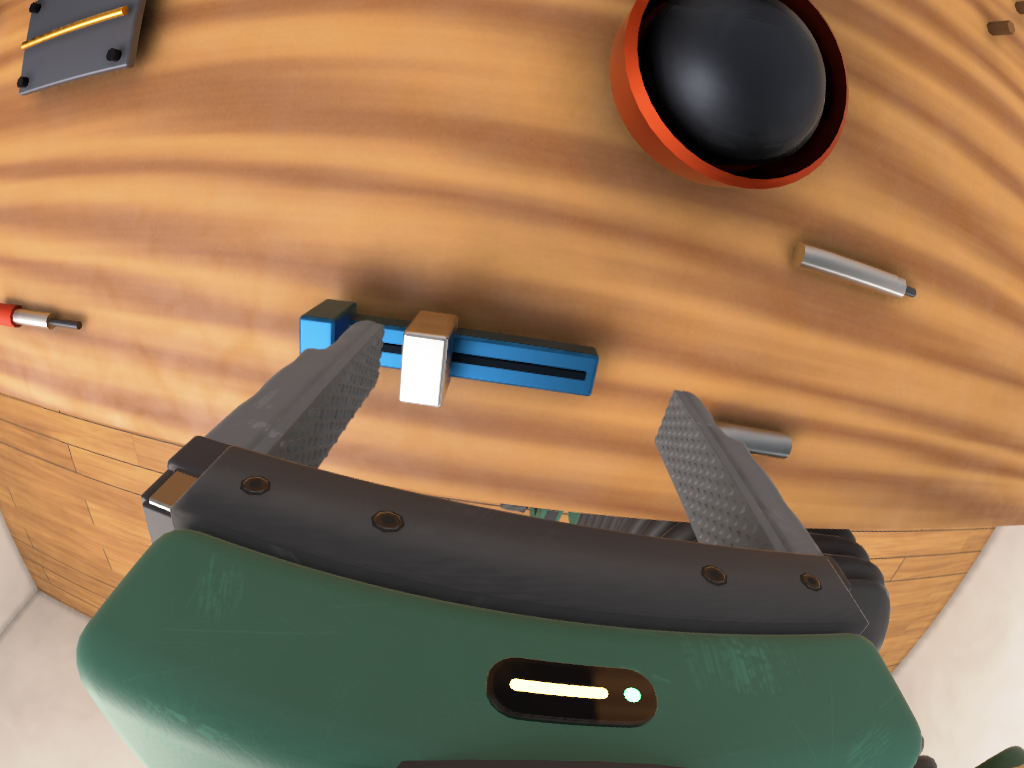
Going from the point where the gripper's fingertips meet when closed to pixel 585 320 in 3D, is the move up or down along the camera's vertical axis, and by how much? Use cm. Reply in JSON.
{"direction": "up", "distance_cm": 3.3}

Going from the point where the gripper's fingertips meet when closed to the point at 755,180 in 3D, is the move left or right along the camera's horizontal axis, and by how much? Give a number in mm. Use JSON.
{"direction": "right", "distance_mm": 89}

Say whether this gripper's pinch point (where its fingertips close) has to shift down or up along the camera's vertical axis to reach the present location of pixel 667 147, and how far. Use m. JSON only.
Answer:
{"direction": "up", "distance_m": 0.089}

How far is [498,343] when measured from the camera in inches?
9.16

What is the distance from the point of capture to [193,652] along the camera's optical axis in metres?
0.038

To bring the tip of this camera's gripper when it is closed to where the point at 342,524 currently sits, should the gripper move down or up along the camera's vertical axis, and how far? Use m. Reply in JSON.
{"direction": "down", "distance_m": 0.019}

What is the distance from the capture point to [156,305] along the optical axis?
252mm

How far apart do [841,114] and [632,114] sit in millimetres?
91

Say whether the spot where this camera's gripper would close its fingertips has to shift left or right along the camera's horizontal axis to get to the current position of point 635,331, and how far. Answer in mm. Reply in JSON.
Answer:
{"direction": "right", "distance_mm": 60}

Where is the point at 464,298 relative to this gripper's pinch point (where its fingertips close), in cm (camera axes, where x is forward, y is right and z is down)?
(6.4, -2.9, -4.4)

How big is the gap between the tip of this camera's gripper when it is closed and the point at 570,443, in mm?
105

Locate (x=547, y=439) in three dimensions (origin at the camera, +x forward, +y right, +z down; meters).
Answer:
(0.280, 0.020, 0.031)

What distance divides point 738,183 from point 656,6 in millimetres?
88

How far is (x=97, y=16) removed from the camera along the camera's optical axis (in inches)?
6.19

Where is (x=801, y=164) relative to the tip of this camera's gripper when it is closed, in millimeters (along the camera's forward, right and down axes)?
(-17, 115, -92)

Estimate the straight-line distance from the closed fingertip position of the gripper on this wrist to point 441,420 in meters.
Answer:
0.104

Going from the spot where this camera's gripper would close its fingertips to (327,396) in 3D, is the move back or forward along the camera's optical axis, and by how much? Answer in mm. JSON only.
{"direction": "back", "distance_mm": 60}

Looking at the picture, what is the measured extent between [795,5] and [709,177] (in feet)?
0.311

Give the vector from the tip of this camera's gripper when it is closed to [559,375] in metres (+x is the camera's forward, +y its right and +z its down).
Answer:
(0.051, 0.018, -0.005)

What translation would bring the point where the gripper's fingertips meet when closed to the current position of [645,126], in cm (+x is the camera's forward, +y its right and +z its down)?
(-1.8, 4.6, -9.9)
